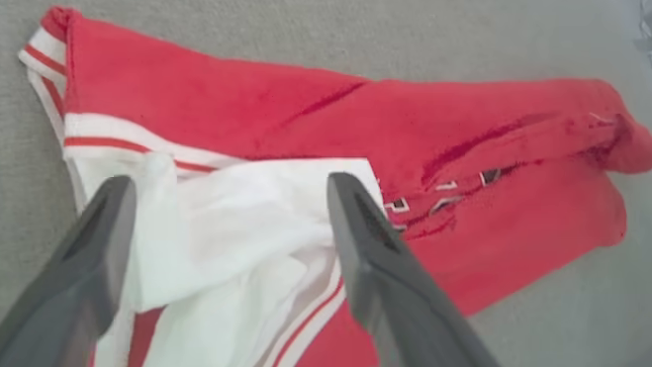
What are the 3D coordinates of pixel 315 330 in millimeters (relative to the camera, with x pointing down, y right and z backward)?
(63, -6, -223)

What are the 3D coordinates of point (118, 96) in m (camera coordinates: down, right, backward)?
(-0.036, -0.088, -0.193)

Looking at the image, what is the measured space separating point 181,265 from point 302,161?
0.258ft

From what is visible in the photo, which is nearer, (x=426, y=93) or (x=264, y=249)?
(x=264, y=249)

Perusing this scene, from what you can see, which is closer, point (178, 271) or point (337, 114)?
point (178, 271)

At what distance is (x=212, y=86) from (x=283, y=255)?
0.08 m

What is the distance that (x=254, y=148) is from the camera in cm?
22.9

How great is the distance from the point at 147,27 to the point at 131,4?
0.01 m

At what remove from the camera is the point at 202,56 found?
0.719 ft

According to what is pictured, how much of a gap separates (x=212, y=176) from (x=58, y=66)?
0.265ft

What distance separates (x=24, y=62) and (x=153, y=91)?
0.06 m

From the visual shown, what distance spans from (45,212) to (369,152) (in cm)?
16.5

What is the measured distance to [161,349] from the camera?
0.18 meters

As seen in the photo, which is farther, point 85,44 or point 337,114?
point 337,114

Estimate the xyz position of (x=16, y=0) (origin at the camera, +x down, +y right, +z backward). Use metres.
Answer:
(-0.077, -0.132, -0.181)

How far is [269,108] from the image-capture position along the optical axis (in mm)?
236

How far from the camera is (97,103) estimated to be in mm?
186

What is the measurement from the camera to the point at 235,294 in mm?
203

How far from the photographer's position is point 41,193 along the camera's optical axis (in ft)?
0.56

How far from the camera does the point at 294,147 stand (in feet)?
0.80

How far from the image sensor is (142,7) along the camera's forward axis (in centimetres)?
21.0
